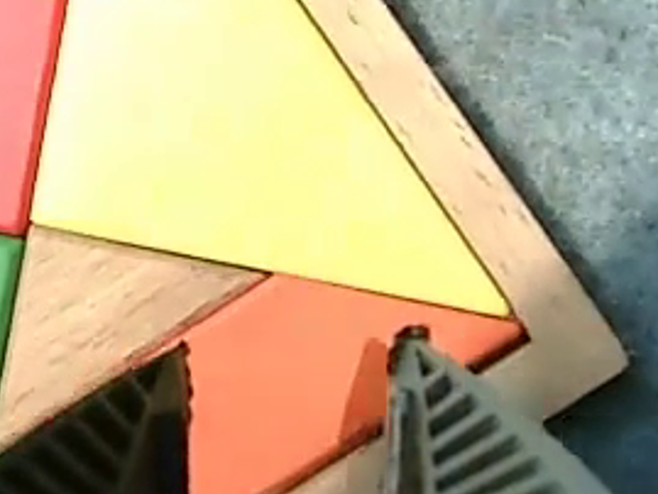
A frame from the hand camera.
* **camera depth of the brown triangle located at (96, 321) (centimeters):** 15.5
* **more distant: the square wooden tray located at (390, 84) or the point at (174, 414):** square wooden tray located at (390, 84)
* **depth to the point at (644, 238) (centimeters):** 16.2
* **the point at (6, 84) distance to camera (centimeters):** 15.4
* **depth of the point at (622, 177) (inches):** 6.4
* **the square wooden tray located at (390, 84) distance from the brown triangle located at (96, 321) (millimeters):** 53
